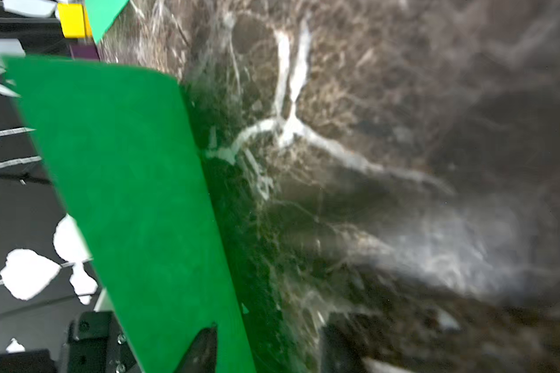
Operator question: how far should I jog the arm left/right and up/down to center on the green paper near (133, 134) in inches? -> 2.1 to the left; 1.8 up
Would the gripper still be short of the green paper near (133, 134) after advancing 3 inches in the direction it points? (yes/no) -> No
